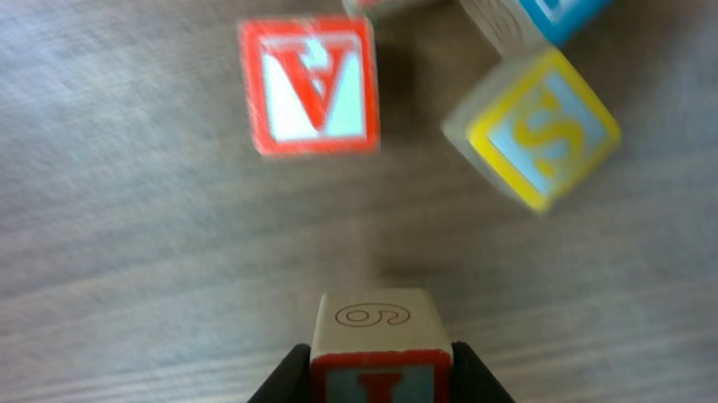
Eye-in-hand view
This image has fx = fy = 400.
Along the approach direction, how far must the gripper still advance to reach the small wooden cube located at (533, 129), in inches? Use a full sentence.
Moving straight along its axis, the tool tip reaches the level of the small wooden cube located at (533, 129) after 1.1 inches.
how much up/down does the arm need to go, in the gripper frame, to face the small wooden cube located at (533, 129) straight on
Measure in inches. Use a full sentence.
Measured in the wrist cam image, the small wooden cube located at (533, 129)'s vertical distance from the end effector's aim line is 1.9 inches up.
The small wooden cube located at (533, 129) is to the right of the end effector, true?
Yes
